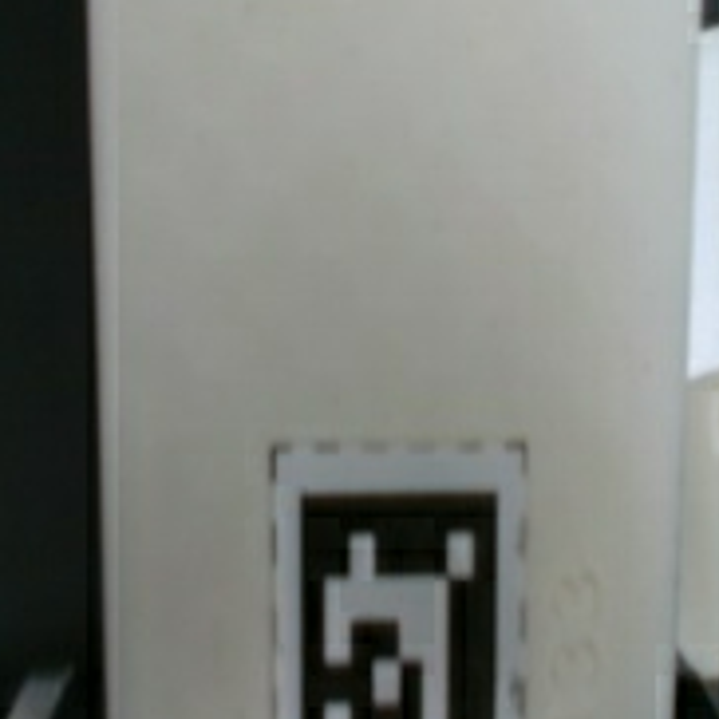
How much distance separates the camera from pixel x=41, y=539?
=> Roughly 0.274 metres.
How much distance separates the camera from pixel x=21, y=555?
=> Roughly 0.274 metres.
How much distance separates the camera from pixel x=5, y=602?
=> Roughly 0.275 metres.
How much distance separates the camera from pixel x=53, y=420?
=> Roughly 0.270 metres.
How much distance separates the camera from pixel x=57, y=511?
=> Roughly 0.274 metres.
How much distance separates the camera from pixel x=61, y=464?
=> Roughly 0.273 metres.
